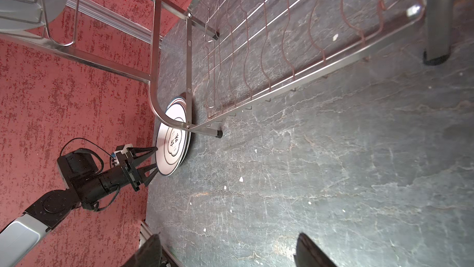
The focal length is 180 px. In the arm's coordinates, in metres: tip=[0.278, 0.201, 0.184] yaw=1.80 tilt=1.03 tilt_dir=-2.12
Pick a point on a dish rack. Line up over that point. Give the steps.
Dish rack: at (253, 25)
Going straight down, the gripper lands at: (340, 213)
Error right in the image ≈ -0.112 m
Error up in the image ≈ 0.305 m
Image right, in the arm's axes = (cos(yaw), sin(yaw)) = (cos(1.80), sin(1.80)) = (-0.227, 0.974)
Image up, in the arm's axes = (-sin(yaw), cos(yaw)) = (-0.974, -0.227)
Move = error right · image right + error up · image up = -0.112 · (-0.227, 0.974) + 0.305 · (-0.974, -0.227) = (-0.272, -0.178) m
New position = tip + move = (0.278, 0.201) + (-0.272, -0.178) = (0.006, 0.023) m
Length of the move = √((-0.272)² + (-0.178)²) = 0.325 m
Already lined up (within 0.02 m)? 0.325 ≥ 0.02, so no
